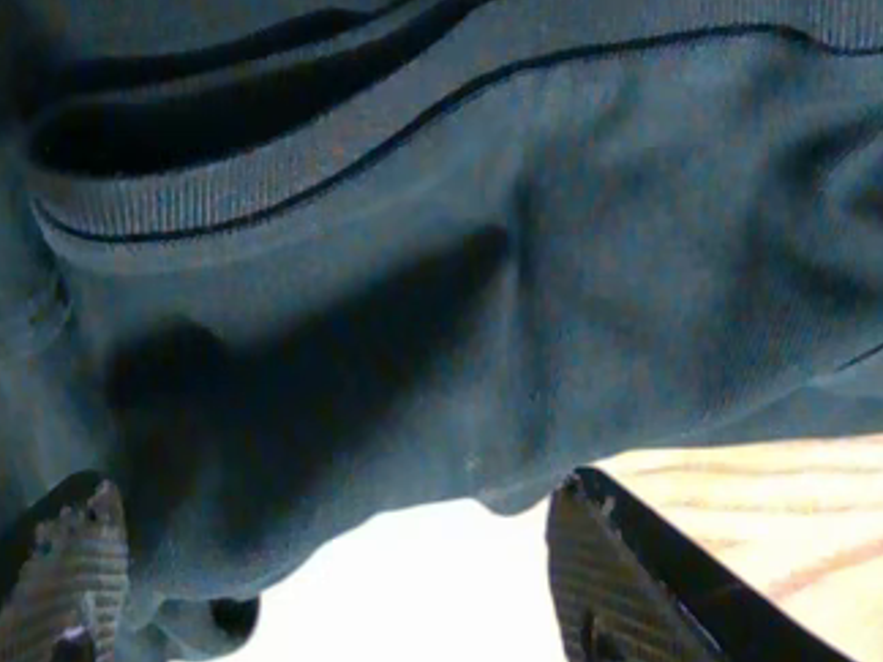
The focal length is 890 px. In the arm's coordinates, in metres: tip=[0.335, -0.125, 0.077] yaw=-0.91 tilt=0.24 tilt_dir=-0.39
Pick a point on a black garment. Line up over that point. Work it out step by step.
Black garment: pixel (415, 123)
Where the gripper would land: (258, 281)
Error right in the image ≈ 0.025 m
Error up in the image ≈ 0.029 m
Image right, in the arm's axes = (cos(yaw), sin(yaw)) = (cos(-0.91), sin(-0.91)) = (0.614, -0.790)
Image up, in the arm's axes = (-sin(yaw), cos(yaw)) = (0.790, 0.614)
Move = error right × image right + error up × image up = 0.025 × (0.614, -0.790) + 0.029 × (0.790, 0.614) = (0.038, -0.002) m
New position = tip + move = (0.335, -0.125) + (0.038, -0.002) = (0.373, -0.127) m
Distance to move = √(0.038² + (-0.002)²) = 0.038 m
Lined up before the move (within 0.02 m)? 0.038 ≥ 0.02, so no
